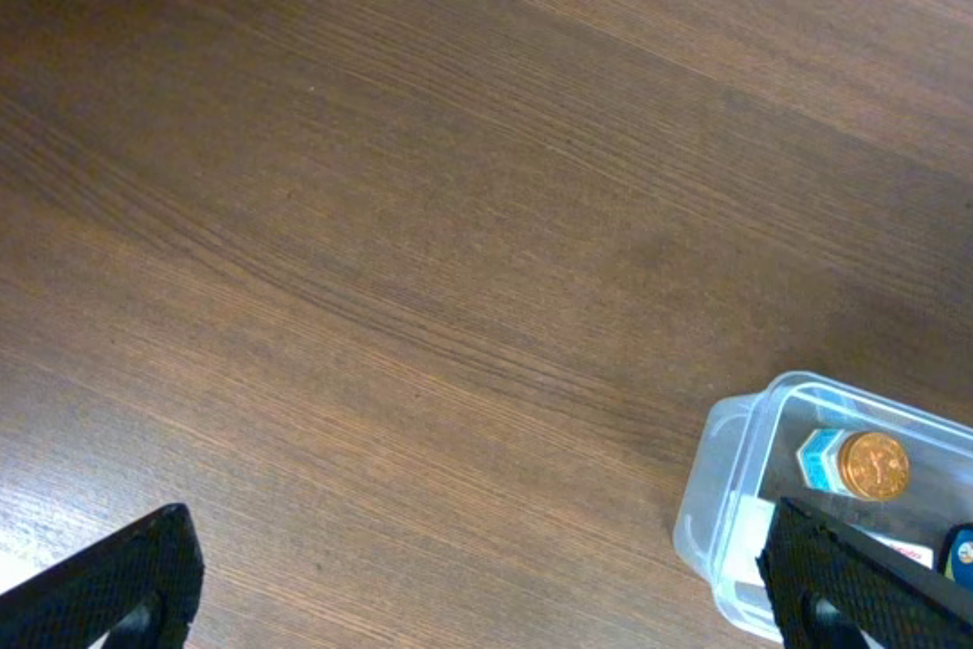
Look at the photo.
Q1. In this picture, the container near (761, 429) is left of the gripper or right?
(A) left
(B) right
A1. (B)

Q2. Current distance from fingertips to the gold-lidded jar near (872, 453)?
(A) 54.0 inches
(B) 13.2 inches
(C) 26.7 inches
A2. (B)

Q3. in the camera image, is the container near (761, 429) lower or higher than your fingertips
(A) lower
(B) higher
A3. (B)

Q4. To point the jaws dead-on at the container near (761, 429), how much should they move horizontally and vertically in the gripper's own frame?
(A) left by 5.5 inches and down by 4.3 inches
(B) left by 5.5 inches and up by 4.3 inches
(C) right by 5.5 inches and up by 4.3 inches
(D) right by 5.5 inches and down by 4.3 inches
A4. (D)

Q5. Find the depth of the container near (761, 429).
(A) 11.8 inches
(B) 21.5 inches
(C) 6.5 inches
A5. (A)

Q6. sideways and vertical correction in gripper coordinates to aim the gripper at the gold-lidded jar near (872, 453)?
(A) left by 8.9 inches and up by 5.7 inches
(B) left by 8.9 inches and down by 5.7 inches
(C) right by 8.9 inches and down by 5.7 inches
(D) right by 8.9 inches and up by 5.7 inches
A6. (C)

